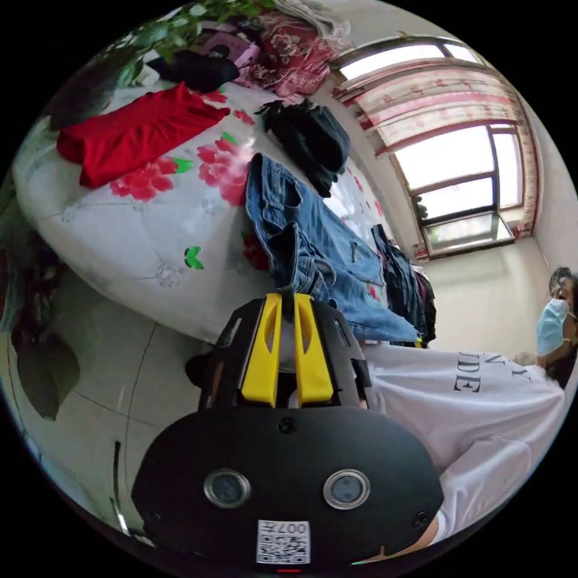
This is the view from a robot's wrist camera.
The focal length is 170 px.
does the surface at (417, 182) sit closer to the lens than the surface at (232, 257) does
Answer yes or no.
No.
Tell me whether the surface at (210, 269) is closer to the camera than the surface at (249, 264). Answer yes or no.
Yes.
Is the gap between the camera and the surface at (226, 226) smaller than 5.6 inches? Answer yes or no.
No.
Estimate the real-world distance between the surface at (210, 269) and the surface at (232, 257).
~1.7 inches.
